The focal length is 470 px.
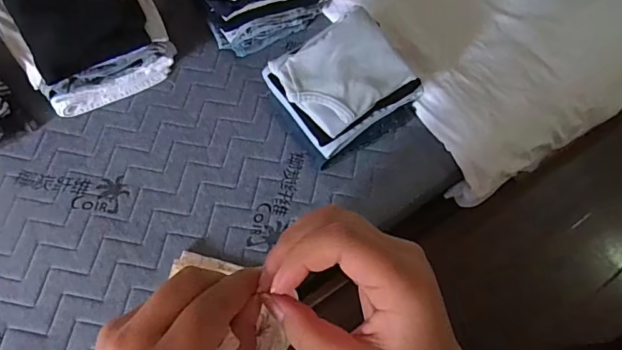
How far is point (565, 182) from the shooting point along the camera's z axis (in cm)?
181.4

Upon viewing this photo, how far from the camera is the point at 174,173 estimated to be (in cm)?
87.2

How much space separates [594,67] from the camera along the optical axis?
111.6cm

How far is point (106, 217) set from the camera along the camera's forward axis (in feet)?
2.664

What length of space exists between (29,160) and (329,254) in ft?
2.751

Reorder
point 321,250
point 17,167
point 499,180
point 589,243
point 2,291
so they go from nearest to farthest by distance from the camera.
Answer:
point 321,250 < point 2,291 < point 17,167 < point 499,180 < point 589,243

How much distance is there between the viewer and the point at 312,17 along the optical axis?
1079 millimetres

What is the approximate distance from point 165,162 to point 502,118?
0.677 metres

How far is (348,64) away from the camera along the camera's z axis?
841mm

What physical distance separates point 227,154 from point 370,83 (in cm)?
29.7

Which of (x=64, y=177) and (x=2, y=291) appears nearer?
(x=2, y=291)

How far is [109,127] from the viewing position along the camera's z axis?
89.1 cm

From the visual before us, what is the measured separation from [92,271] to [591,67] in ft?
3.647

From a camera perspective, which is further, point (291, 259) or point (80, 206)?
point (80, 206)

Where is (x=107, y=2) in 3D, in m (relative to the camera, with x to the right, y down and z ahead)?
(-0.361, -0.306, 0.796)

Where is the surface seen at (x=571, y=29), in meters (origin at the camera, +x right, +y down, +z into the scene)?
(0.581, -0.330, 1.146)

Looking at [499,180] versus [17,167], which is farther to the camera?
[499,180]

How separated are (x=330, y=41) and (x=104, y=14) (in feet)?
1.315

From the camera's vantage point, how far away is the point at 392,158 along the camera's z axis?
3.125ft

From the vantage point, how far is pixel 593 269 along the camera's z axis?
1789 millimetres

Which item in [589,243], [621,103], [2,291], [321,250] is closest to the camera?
[321,250]

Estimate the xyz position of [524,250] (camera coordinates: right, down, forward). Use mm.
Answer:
(669, 241, 1604)

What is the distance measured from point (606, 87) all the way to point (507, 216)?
0.561 metres
